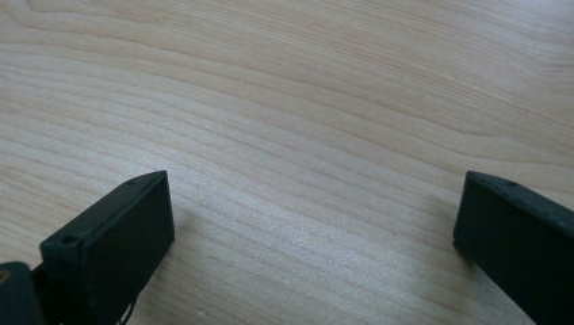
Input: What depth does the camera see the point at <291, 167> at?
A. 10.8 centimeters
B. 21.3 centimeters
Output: A.
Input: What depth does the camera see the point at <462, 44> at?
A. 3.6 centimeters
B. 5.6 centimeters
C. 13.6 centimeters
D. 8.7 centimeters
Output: C.
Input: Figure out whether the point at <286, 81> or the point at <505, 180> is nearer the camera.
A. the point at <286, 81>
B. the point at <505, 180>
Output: B.
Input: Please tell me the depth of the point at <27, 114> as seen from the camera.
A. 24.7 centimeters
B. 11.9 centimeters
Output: B.
